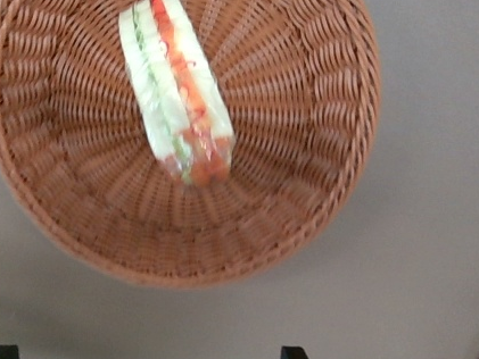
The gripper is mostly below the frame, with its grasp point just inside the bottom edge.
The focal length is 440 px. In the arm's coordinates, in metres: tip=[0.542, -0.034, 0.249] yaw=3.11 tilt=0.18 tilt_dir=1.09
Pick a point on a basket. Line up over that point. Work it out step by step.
Basket: pixel (275, 7)
Going straight down, the gripper lands at: (192, 183)
Error right in the picture: about 0.066 m
Error up in the picture: about 0.140 m
Picture right, in the arm's axes = (cos(yaw), sin(yaw)) = (cos(3.11), sin(3.11)) = (-1.000, 0.032)
Picture up, in the arm's axes = (-sin(yaw), cos(yaw)) = (-0.032, -1.000)
Move = error right * picture right + error up * picture up = 0.066 * (-1.000, 0.032) + 0.140 * (-0.032, -1.000) = (-0.070, -0.138) m
Goal = tip + move = (0.542, -0.034) + (-0.070, -0.138) = (0.472, -0.172) m
Length of the move = sqrt((-0.070)^2 + (-0.138)^2) = 0.155 m
Already lined up (within 0.02 m)? 0.155 >= 0.02, so no
